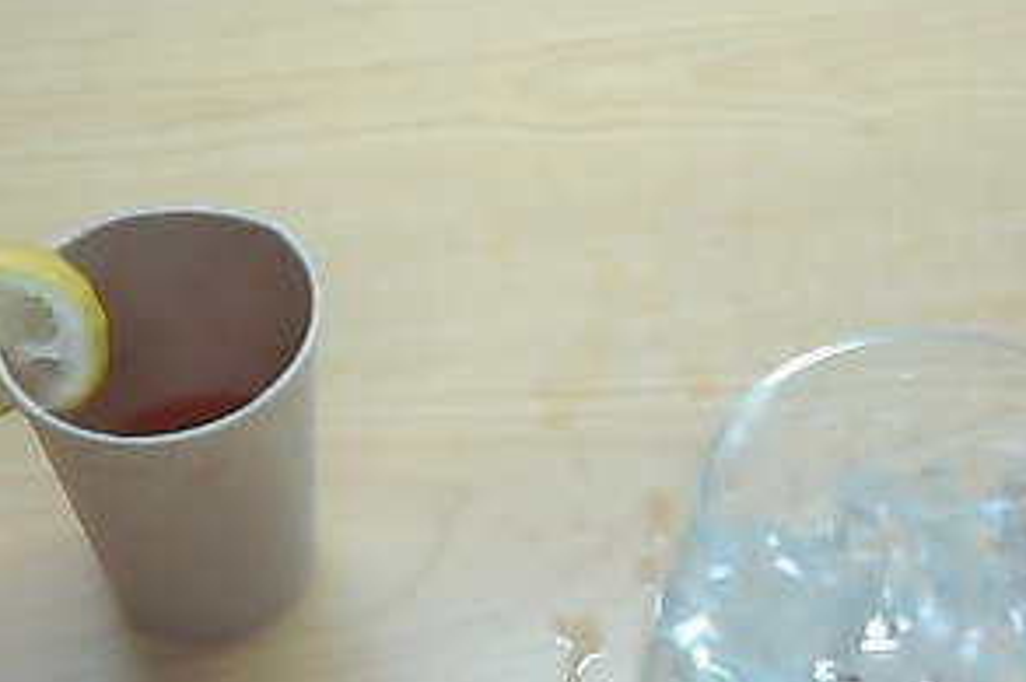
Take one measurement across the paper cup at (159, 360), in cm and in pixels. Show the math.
Real span ≈ 10.6 cm
Opposite edges: (159, 211), (159, 634)
Span in pixels = 634 - 211 = 423 px
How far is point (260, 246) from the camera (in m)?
0.384
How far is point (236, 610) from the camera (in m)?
0.398
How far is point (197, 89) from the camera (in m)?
0.573
